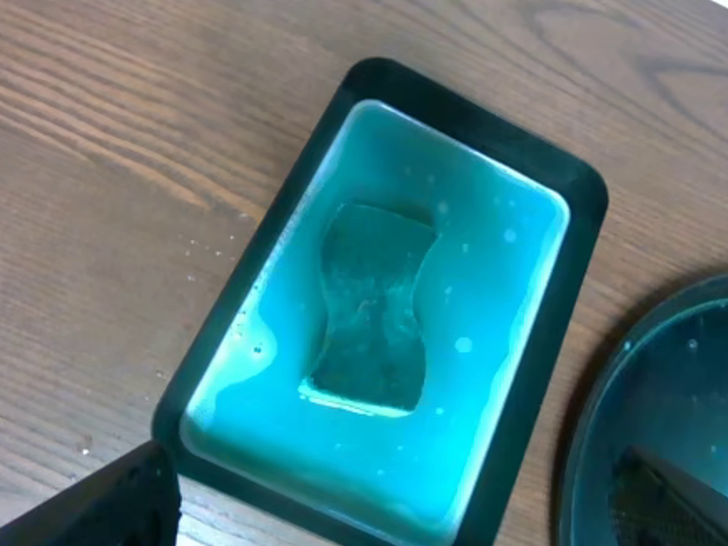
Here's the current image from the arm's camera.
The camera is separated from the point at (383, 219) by 32 cm.
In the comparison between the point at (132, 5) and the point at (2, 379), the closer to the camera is the point at (2, 379).
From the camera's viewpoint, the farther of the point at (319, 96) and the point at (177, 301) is the point at (319, 96).
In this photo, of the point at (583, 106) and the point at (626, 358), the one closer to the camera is the point at (626, 358).
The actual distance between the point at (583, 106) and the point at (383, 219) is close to 21 cm.
